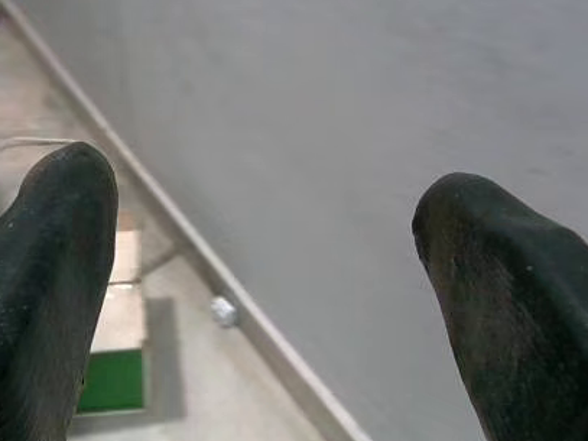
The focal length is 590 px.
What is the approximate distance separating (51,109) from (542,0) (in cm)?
114.6

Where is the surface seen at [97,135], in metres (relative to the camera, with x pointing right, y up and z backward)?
(-0.404, 0.175, -1.158)

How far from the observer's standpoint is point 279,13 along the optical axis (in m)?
0.520

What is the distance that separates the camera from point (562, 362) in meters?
0.066

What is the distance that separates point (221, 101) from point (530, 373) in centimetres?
64.2

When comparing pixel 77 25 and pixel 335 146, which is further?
pixel 77 25

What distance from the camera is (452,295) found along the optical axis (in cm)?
9.3

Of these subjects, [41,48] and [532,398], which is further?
[41,48]

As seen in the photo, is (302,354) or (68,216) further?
(302,354)

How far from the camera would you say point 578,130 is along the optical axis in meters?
0.349

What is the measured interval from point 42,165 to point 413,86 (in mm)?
377

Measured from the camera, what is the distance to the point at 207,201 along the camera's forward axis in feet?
2.814

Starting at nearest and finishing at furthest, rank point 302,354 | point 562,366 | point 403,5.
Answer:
point 562,366
point 403,5
point 302,354

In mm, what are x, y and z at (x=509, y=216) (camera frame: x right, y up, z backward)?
(29, 1, -83)

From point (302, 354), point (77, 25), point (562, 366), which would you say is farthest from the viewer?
point (77, 25)

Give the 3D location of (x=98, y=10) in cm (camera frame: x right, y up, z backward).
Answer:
(-31.2, 33.6, -88.9)

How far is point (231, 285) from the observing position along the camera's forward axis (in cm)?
89.5

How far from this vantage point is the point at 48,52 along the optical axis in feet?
4.065

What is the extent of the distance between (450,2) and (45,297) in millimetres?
369

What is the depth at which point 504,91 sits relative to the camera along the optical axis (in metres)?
0.375

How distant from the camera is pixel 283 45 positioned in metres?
0.537

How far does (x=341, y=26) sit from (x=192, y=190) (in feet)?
1.562

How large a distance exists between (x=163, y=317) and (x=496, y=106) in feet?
2.256
